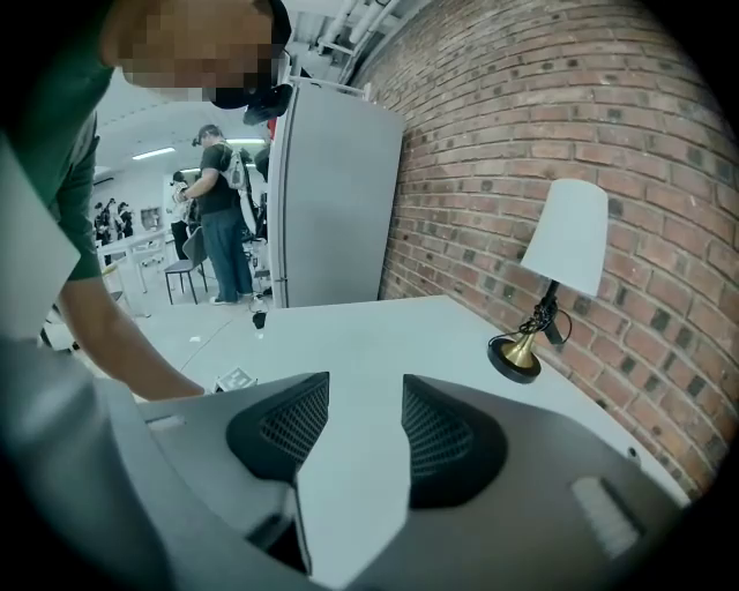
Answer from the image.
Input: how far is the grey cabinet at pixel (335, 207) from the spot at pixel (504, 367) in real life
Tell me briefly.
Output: Looks like 30.0 inches.
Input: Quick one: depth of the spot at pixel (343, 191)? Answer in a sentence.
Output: I'd say 26.5 inches.
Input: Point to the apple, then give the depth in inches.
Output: I'd need a view that shows the apple, and this one doesn't.
